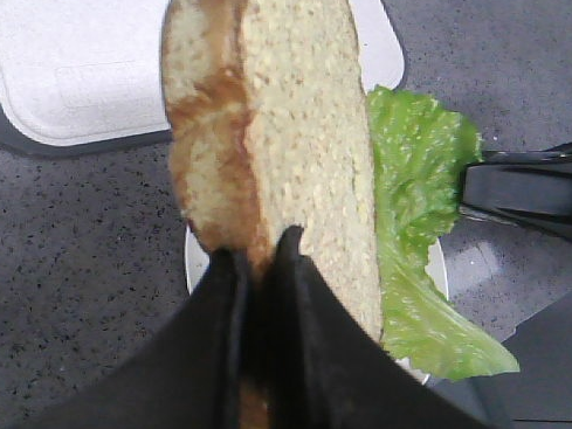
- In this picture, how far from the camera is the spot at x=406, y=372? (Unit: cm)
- About 8.1 centimeters from the camera.
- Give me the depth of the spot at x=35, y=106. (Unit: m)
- That's 0.300 meters.
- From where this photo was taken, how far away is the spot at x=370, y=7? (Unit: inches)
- It's about 17.9 inches away.
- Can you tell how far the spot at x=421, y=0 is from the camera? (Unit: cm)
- Its depth is about 50.2 centimeters.
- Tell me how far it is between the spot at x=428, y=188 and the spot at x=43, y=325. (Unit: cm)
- About 20.8 centimeters, straight-line.
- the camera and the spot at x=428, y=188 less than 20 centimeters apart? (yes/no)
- no
